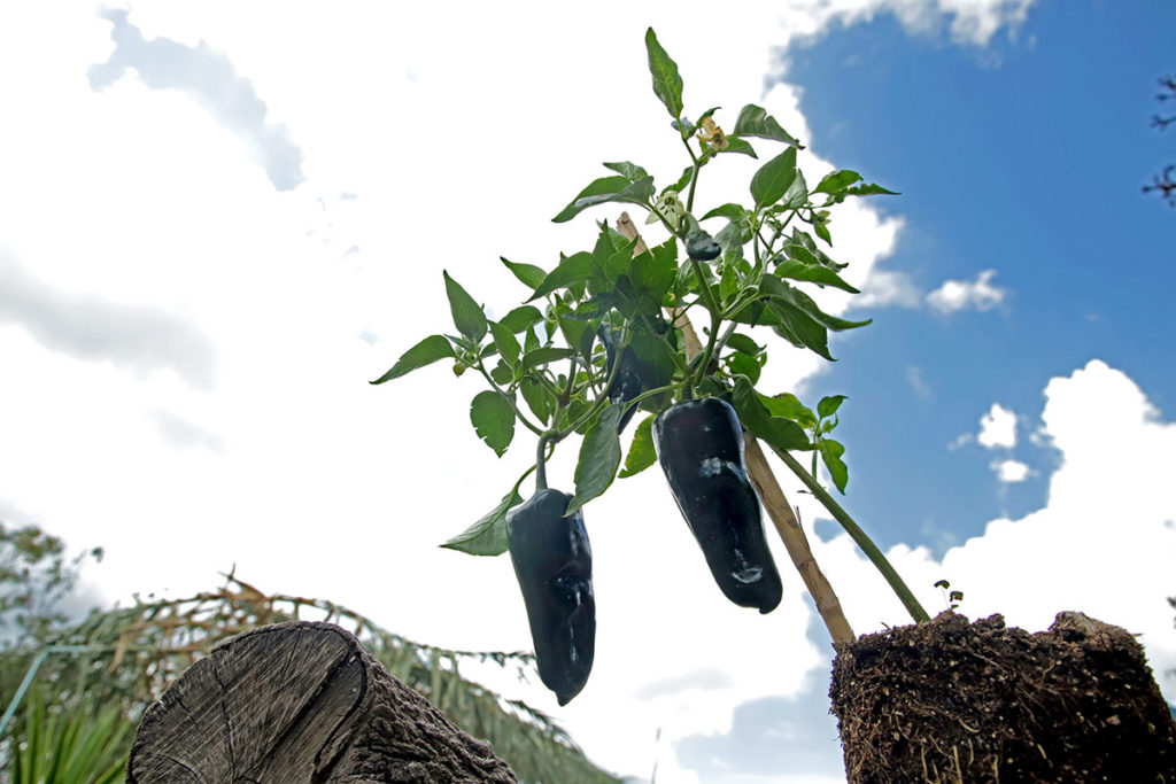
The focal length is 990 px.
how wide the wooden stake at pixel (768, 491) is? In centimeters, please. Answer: 1.2
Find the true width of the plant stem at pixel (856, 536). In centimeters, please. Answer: 0.8
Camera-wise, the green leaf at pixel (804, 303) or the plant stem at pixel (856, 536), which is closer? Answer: green leaf
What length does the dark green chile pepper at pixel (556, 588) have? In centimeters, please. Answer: 10.5
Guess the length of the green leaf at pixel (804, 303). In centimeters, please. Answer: 5.5
